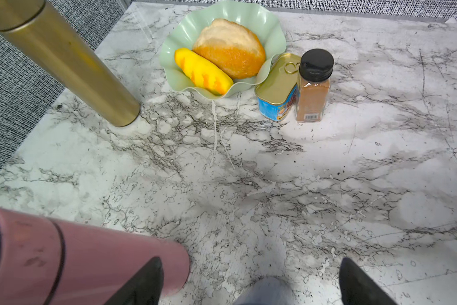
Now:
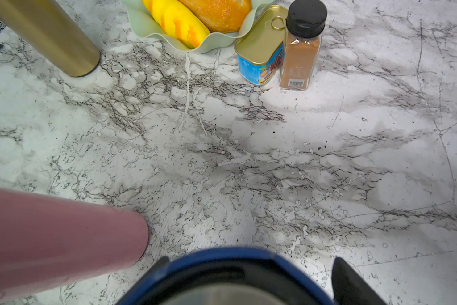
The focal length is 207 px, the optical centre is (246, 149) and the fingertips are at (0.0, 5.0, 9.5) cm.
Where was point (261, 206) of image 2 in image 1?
[289, 231]
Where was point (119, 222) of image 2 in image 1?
[163, 251]
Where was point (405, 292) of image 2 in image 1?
out of view
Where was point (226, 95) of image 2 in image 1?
[249, 132]
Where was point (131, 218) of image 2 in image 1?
[173, 247]
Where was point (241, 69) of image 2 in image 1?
[260, 108]
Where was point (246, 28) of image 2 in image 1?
[263, 76]
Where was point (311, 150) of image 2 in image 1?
[331, 175]
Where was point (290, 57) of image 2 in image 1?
[305, 97]
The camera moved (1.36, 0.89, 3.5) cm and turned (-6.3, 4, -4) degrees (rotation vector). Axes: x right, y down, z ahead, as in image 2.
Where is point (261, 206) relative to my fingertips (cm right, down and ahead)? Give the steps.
Match in image 1: (289, 231)
Lens distortion: small
Without the rotation = (289, 231) rotated by (6.3, -4, 4) degrees = (268, 207)
Shift in x = 268 - 261 = 7 px, too small to triangulate
Estimated depth: about 25.5 cm
Right of the camera: about 1.7 cm
Down from the camera: about 6.6 cm
From the fingertips = (right, down, depth) - fingertips = (1.7, 6.6, 25.5) - (0.0, 5.0, 9.5) = (1.7, 1.6, 16.0) cm
Between the fingers? no
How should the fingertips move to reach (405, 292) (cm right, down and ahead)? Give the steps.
Match in image 1: out of view, so can't triangulate
Estimated depth: about 22.0 cm
Right of the camera: about 16.8 cm
Down from the camera: about 14.3 cm
From the fingertips = (right, down, depth) - fingertips = (16.8, 14.3, 22.0) - (0.0, 5.0, 9.5) = (16.8, 9.3, 12.5) cm
Between the fingers? no
